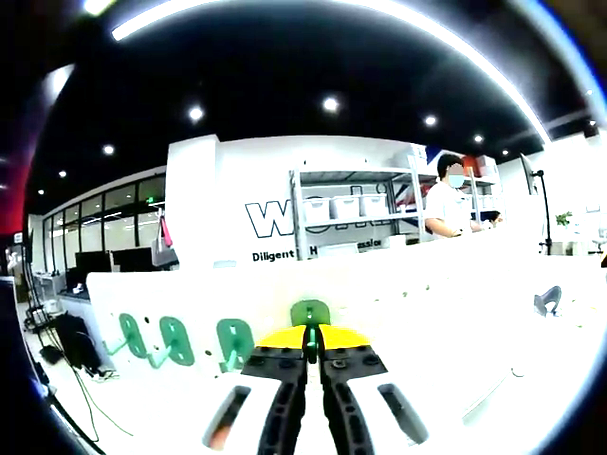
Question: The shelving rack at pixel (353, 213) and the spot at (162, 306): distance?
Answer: 211 centimeters

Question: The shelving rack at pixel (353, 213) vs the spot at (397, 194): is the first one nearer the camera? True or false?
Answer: true

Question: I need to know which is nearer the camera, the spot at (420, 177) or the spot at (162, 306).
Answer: the spot at (162, 306)

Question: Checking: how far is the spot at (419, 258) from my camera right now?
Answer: 14 centimeters

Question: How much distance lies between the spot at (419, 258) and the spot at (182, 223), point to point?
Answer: 253 centimeters

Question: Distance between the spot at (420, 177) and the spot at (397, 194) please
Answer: 48 centimeters

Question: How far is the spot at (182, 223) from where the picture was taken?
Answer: 208 centimeters

